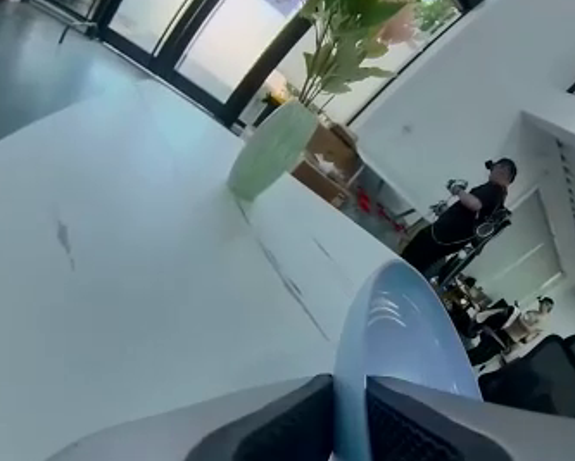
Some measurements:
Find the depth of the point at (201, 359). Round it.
approximately 0.16m
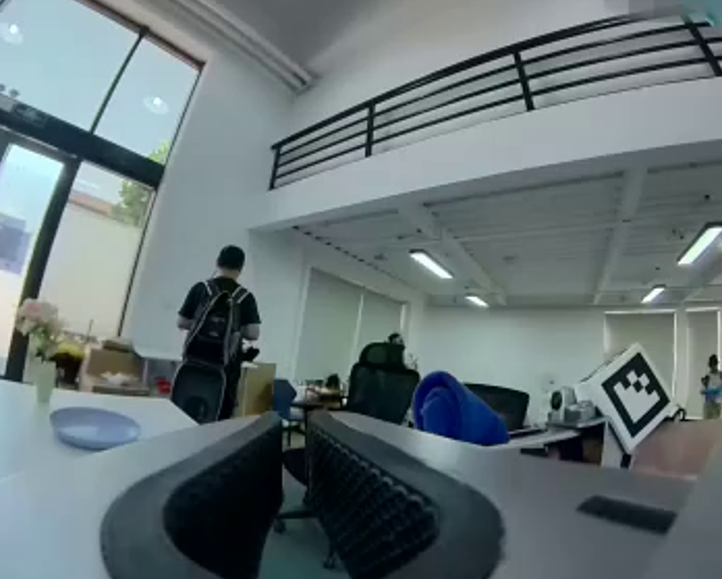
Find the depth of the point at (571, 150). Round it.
approximately 1.86m
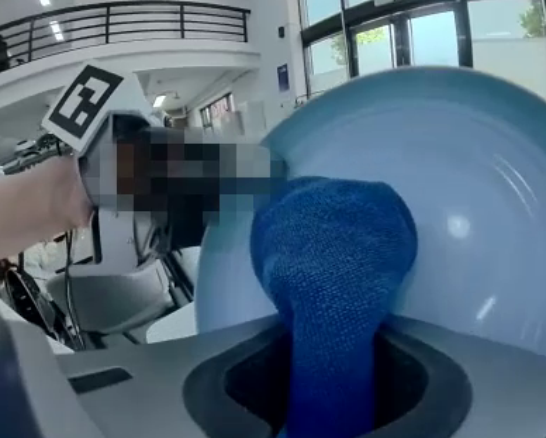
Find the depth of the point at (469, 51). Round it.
approximately 1.24m
